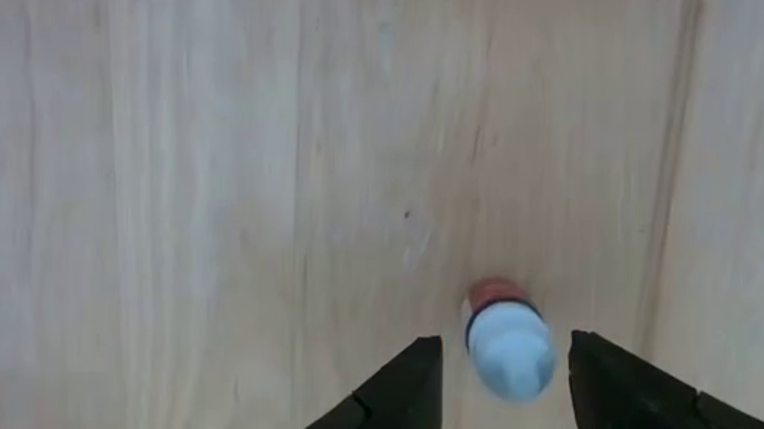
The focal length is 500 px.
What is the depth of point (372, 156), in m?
0.13
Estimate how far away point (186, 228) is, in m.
0.13
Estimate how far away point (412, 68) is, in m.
0.12
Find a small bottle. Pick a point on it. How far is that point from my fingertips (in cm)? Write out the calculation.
Where the fingertips would meet: pixel (502, 346), depth ≈ 11.0 cm
Small bottle: pixel (508, 332), depth ≈ 10.3 cm
Ahead = object depth - fingertip depth = 10.3 - 11.0 = -0.7 cm
Right of the fingertips ≈ 0.1 cm
Down from the fingertips ≈ -0.4 cm
Total distance = sqrt(ahead^2 + right^2 + down^2) = sqrt((-0.7)^2 + 0.1^2 + (-0.4)^2) = 0.8 cm
